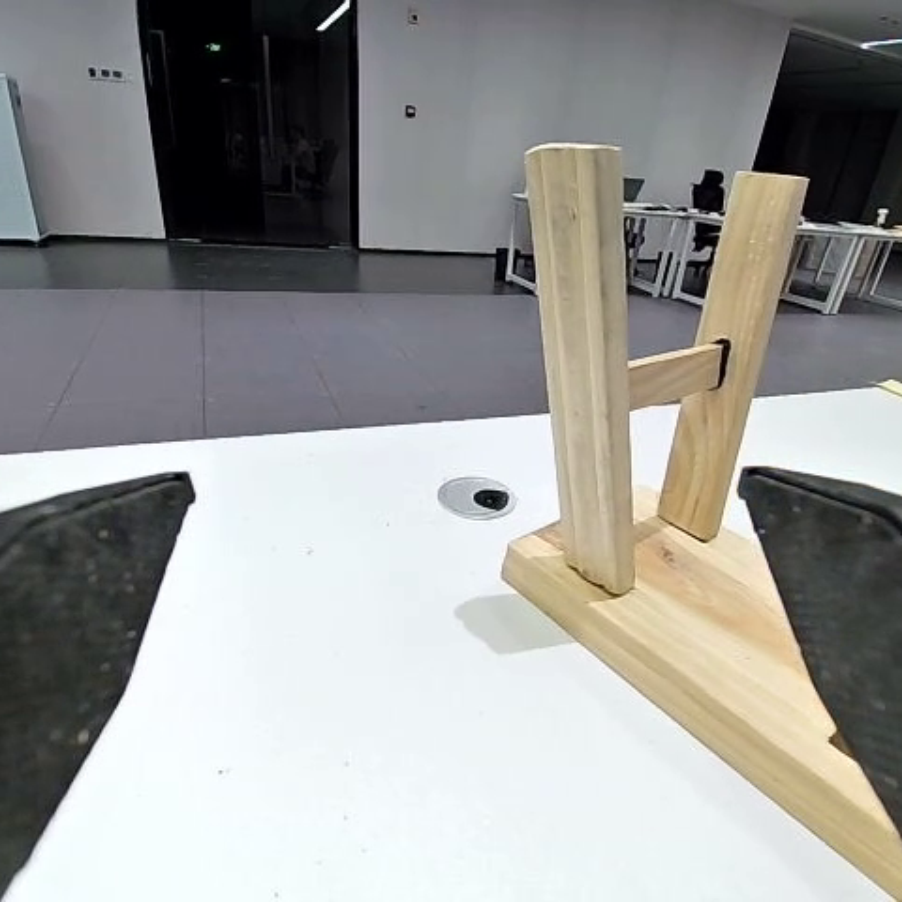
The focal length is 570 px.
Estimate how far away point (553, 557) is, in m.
0.342
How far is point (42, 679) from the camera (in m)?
0.062
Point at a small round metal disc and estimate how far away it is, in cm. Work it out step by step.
Location: (468, 497)
Opposite edges: (438, 498), (515, 498)
Apparent size = 515 - 438 = 77 px
Physical size: about 6.0 cm
Depth = focal length * physical size / apparent size = 570 * 6.0 / 77 = 44.4 cm
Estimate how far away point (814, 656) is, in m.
0.079
